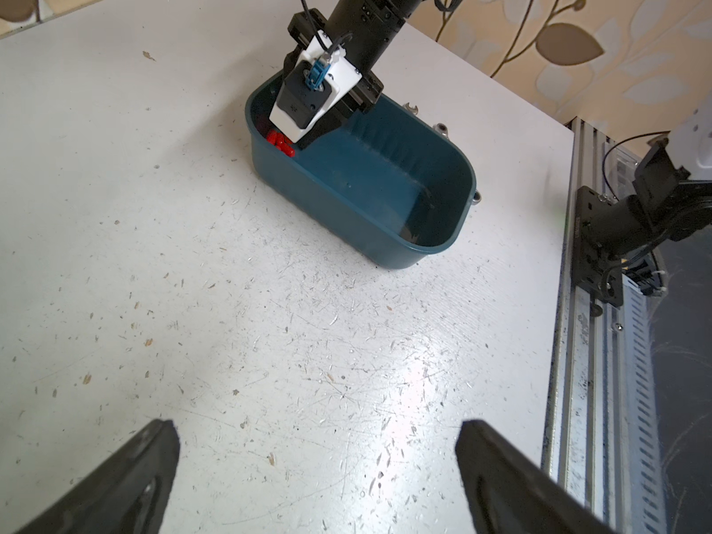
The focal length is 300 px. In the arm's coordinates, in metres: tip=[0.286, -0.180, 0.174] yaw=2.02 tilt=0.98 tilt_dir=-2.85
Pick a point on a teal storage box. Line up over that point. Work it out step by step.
Teal storage box: pixel (380, 179)
Going straight down, the gripper lands at: (271, 434)
Gap right in the picture ≈ 0.119 m
Gap up in the picture ≈ 0.270 m
Picture right, in the arm's axes = (cos(yaw), sin(yaw)) = (cos(2.02), sin(2.02)) = (-0.434, 0.901)
Picture up, in the arm's axes = (-sin(yaw), cos(yaw)) = (-0.901, -0.434)
Move = gap right × picture right + gap up × picture up = 0.119 × (-0.434, 0.901) + 0.270 × (-0.901, -0.434) = (-0.295, -0.010) m
Target = tip + move = (0.286, -0.180) + (-0.295, -0.010) = (-0.009, -0.190) m
Length of the move = √((-0.295)² + (-0.010)²) = 0.295 m
Lined up before moving (within 0.02 m)? 0.295 ≥ 0.02, so no
